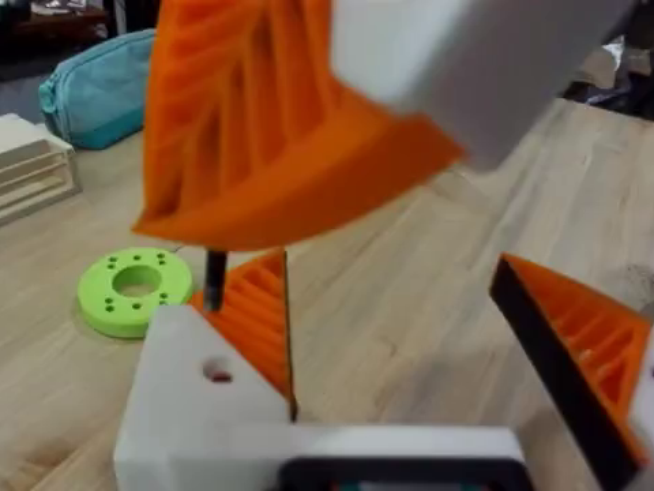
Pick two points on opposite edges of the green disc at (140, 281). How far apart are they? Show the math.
Real size ≈ 8.9 cm
Endpoints: (89, 324), (174, 253)
Size in the image = sqrt((174 - 89)^2 + (324 - 253)^2) = 111 px
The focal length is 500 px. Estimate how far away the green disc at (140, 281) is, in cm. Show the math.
Distance = focal length * real size / size in the image = 500 * 8.9 / 111 = 40.1 cm
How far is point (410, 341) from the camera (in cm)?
38.4
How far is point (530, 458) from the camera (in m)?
0.313
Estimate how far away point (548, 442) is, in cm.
32.3
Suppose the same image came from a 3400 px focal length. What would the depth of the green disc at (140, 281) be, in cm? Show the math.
Distance = focal length * real size / size in the image = 3400 * 8.9 / 111 = 272.6 cm
